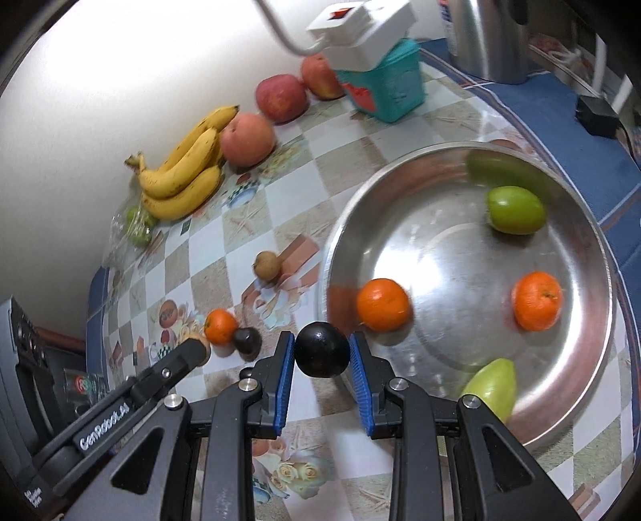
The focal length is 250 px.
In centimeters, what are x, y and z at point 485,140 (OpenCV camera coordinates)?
(16.2, -13.2, 17.2)

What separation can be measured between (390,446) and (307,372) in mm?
103

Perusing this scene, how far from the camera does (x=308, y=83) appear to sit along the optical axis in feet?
0.82

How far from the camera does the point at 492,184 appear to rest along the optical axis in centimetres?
15.7

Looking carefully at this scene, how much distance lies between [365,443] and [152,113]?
52.8 centimetres

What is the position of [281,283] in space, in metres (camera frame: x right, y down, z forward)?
(-0.035, 0.007, 0.223)

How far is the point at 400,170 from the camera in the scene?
0.560 ft

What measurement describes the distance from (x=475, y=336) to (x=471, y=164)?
135mm

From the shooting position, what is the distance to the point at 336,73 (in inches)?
7.71

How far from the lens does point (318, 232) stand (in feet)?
0.72

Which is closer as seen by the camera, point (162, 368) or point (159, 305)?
point (162, 368)

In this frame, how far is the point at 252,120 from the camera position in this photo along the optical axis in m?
0.24

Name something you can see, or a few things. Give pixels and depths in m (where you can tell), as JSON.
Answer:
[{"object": "green fruit", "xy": [515, 209], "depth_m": 0.126}, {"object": "steel bowl", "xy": [593, 361]}]

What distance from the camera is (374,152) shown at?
0.22 metres

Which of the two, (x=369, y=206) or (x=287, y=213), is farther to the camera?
(x=287, y=213)

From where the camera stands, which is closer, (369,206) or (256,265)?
(369,206)

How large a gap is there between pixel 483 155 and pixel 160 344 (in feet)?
1.40

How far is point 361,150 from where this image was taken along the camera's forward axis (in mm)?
227
